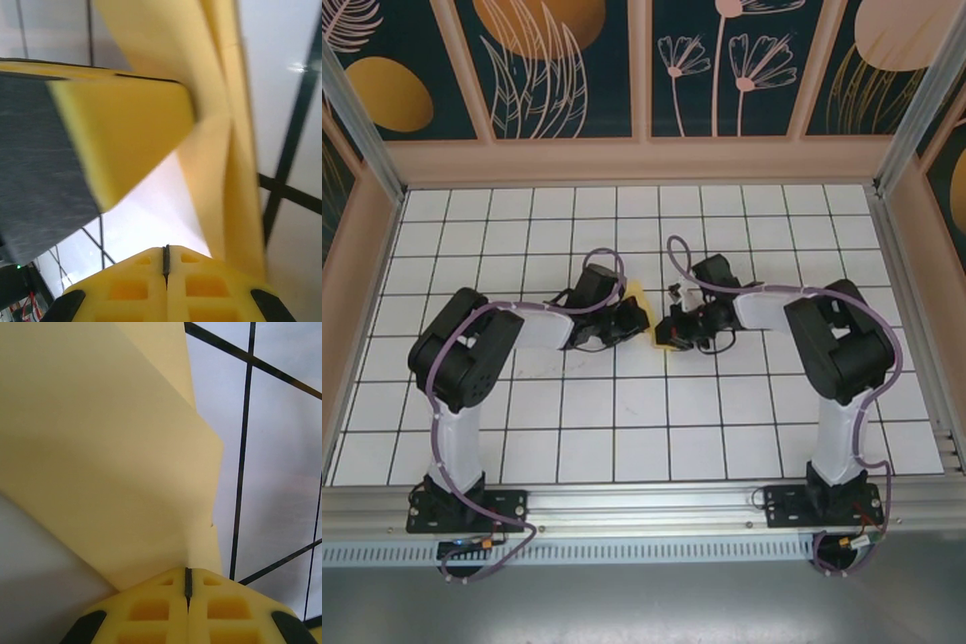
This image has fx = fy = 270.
sideways offset the folded paper at (x=92, y=443) vs gripper
Give it in centimeters. Format: JSON Count right as positive.
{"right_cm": -2.4}
